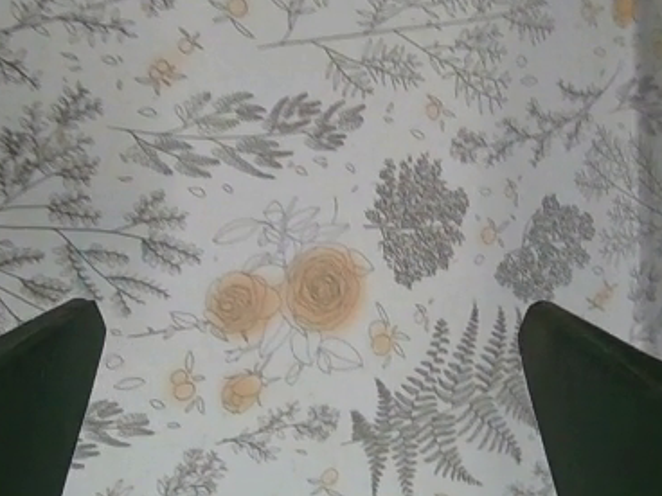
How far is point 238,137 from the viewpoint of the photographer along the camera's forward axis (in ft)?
0.946

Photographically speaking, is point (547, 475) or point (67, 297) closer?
point (67, 297)

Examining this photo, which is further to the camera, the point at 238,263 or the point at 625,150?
the point at 625,150

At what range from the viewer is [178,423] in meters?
0.291

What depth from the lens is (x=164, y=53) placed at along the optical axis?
0.269 m

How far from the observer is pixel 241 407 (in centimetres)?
30.5

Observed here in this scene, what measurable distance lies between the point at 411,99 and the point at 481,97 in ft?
0.140

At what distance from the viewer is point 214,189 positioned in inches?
11.28

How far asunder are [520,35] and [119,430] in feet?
0.879

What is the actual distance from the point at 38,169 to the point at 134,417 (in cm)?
10.5

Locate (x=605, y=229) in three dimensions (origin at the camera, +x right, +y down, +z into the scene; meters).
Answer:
(0.158, -0.011, 0.403)

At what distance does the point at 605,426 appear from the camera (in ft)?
0.355

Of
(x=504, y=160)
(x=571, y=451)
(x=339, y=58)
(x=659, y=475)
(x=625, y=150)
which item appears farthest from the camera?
(x=625, y=150)

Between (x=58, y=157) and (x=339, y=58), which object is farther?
(x=339, y=58)

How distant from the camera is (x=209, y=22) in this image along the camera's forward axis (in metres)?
0.276

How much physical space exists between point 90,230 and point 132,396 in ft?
0.226

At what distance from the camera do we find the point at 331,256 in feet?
1.041

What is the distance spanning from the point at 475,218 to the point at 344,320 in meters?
0.088

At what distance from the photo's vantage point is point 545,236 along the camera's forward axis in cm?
38.1

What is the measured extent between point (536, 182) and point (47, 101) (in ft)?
0.808

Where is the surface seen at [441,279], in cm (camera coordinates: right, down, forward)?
(5.5, 1.5, 35.0)

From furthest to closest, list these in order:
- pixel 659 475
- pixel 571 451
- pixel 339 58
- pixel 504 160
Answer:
pixel 504 160
pixel 339 58
pixel 571 451
pixel 659 475

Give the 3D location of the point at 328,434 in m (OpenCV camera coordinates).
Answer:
(-0.001, 0.087, 0.328)
